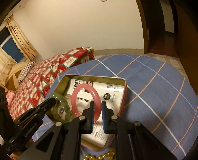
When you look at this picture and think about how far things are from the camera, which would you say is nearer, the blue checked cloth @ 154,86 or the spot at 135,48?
blue checked cloth @ 154,86

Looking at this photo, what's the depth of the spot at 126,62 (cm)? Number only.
23.0

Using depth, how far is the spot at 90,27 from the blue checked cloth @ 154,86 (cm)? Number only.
134.4

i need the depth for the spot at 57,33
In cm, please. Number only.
130.5

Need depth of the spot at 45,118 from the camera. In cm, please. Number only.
21.2

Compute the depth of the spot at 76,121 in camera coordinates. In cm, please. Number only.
6.9

